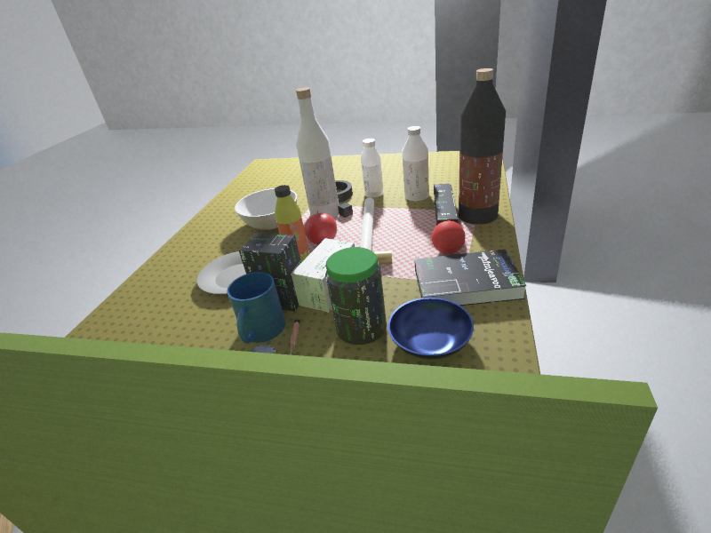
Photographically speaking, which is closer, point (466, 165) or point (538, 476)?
point (538, 476)

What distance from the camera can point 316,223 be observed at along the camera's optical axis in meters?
0.91

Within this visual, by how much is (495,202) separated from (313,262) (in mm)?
435

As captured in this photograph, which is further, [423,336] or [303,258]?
[303,258]

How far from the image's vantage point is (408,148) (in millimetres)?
1019

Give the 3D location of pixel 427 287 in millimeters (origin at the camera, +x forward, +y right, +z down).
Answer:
(739, 126, 36)

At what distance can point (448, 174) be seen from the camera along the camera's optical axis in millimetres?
1194

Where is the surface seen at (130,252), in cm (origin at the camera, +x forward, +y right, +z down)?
(259.4, -137.4, -8.4)

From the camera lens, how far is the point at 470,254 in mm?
806

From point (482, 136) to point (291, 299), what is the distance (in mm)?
488

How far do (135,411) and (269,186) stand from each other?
946 millimetres

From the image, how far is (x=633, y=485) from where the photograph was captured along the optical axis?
1.15m

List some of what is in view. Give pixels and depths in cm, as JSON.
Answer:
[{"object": "bowl", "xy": [430, 328], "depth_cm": 69.0}, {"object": "bottle", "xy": [291, 218], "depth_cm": 84.6}, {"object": "box", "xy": [444, 203], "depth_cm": 95.0}]

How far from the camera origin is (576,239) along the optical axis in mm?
2138

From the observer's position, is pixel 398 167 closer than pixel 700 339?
Yes

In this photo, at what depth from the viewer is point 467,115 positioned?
83.4 cm

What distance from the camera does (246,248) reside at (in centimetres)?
73.1
